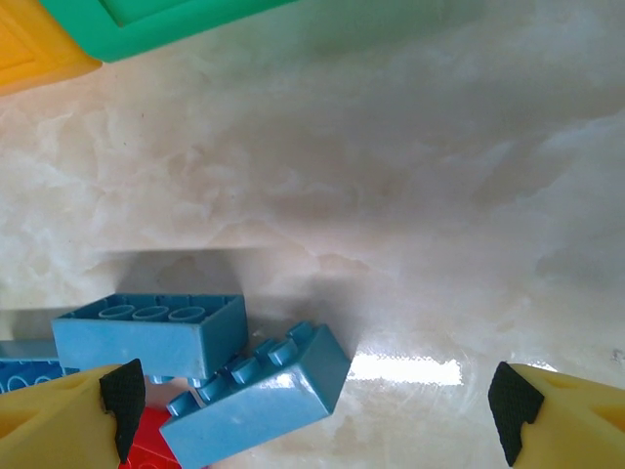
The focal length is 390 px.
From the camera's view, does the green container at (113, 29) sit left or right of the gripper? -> left
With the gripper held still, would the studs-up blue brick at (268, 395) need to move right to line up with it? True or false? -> true
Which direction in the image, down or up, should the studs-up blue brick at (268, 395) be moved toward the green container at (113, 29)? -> up
